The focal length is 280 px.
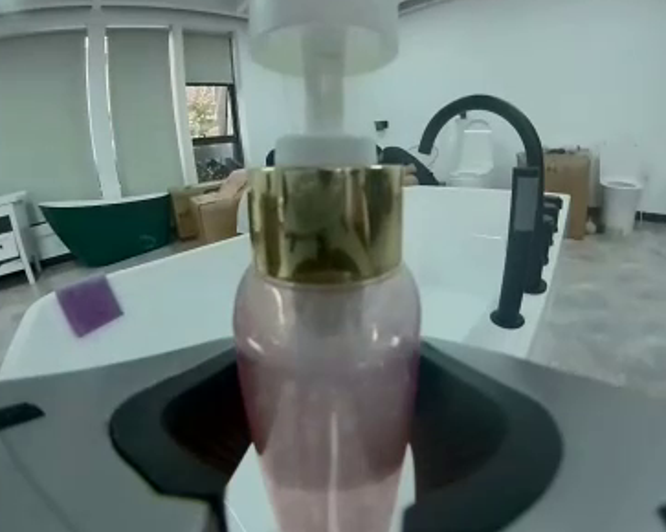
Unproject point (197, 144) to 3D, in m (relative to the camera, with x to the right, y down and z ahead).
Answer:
(-1.792, -1.528, 3.151)

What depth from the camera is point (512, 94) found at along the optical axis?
2140mm

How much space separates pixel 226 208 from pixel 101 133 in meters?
1.816

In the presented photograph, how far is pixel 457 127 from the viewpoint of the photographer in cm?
265.7

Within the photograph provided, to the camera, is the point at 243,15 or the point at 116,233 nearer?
the point at 116,233

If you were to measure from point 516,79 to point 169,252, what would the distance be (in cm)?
379.7

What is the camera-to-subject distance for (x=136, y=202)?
2180 millimetres

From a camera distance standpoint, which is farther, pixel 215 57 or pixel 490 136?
pixel 215 57

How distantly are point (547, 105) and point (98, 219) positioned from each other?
424.0 centimetres

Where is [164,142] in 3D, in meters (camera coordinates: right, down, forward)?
(-1.989, -1.363, 2.708)

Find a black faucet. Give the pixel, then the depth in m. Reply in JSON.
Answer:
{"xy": [520, 206], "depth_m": 0.262}

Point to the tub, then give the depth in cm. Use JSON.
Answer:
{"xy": [472, 224], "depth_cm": 108.7}

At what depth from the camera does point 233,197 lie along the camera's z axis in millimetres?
2223

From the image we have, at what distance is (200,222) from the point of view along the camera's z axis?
2.172 meters

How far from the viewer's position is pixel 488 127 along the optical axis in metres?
2.339

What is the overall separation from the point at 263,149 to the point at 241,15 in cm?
182.2

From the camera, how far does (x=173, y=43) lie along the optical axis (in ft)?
7.564

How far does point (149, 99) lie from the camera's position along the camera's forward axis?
8.017ft

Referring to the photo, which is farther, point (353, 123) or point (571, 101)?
point (353, 123)

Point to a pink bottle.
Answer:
(327, 400)
